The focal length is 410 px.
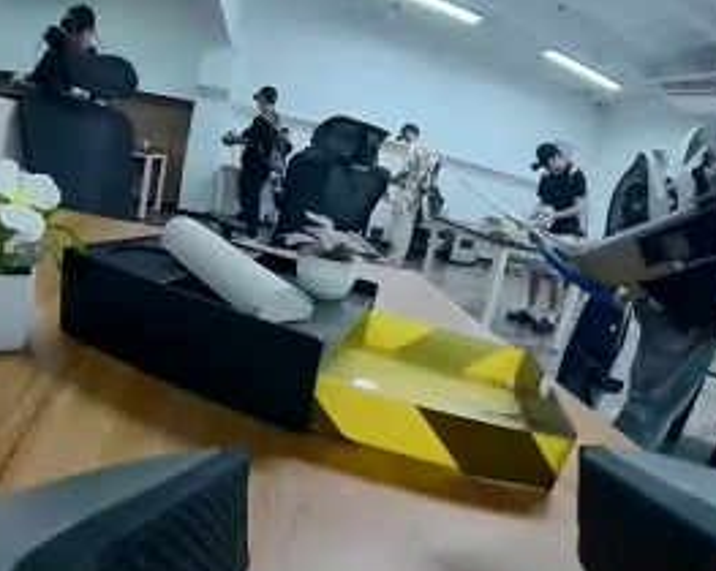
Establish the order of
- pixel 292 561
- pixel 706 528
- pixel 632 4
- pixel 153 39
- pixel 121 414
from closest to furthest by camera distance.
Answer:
pixel 706 528
pixel 292 561
pixel 121 414
pixel 632 4
pixel 153 39

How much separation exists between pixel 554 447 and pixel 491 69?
552.3 cm

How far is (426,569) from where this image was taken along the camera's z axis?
203mm

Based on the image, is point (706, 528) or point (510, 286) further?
point (510, 286)

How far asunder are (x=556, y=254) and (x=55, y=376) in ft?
1.254

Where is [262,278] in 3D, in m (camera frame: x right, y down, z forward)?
(-0.077, -0.005, 0.331)

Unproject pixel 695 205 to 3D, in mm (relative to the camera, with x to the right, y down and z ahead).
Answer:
(191, -44, 186)

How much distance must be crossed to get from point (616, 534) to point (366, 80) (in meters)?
5.119

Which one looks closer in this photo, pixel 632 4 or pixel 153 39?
pixel 632 4

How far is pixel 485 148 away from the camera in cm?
494.8

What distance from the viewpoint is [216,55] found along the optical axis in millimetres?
4173

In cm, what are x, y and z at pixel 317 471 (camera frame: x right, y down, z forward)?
(-2.9, 12.6, 26.8)

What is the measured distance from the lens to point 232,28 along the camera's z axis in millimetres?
3808

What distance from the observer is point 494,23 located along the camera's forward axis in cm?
437.0

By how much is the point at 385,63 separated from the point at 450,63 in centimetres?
84.9

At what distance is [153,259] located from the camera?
37.4 centimetres

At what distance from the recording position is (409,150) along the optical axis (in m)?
4.483

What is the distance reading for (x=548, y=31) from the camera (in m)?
4.232

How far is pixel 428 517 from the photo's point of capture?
243 millimetres

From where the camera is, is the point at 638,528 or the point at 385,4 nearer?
the point at 638,528

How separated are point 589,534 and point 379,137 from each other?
154.4 cm

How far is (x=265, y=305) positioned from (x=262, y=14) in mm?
5014

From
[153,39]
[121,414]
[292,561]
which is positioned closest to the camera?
[292,561]
